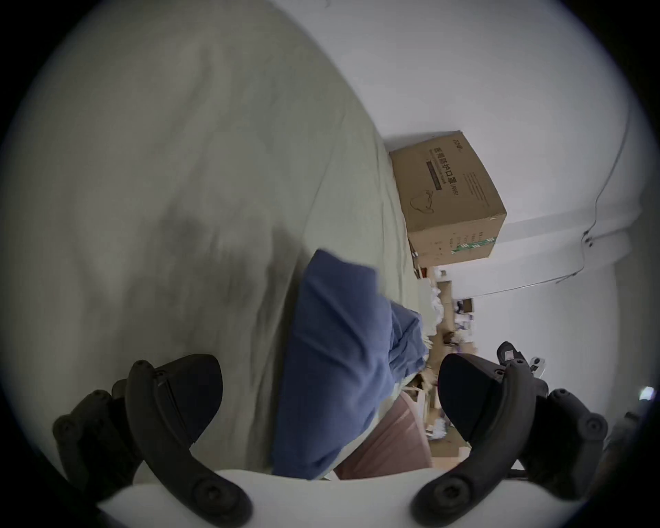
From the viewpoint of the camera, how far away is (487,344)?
2.173m

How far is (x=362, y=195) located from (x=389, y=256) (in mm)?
157

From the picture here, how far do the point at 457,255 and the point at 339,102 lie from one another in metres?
1.024

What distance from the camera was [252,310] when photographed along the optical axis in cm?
10.8

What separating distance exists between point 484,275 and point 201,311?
3461 millimetres

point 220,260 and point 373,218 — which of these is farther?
point 373,218

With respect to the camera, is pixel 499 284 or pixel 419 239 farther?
pixel 499 284

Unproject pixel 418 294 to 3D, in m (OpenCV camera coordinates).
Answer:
(0.429, 0.143, 0.879)

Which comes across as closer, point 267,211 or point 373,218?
point 267,211

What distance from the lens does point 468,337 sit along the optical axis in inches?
92.92

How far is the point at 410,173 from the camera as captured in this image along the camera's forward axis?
36.59 inches

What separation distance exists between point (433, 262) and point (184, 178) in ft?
4.157

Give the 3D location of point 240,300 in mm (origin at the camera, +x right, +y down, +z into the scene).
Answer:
(-51, 20, 103)

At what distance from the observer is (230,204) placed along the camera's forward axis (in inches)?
4.23

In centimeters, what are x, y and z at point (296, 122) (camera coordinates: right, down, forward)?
(-4.0, -16.9, 19.1)

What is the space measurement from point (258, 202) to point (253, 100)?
115mm

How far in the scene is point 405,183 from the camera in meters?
0.924

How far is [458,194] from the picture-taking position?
752 mm

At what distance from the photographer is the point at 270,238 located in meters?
0.132

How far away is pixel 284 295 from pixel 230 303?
4.4cm

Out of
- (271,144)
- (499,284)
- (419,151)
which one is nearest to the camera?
(271,144)

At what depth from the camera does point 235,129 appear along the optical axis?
115 mm

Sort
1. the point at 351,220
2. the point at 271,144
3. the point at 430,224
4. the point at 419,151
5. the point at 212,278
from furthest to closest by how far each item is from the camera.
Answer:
the point at 419,151 → the point at 430,224 → the point at 351,220 → the point at 271,144 → the point at 212,278
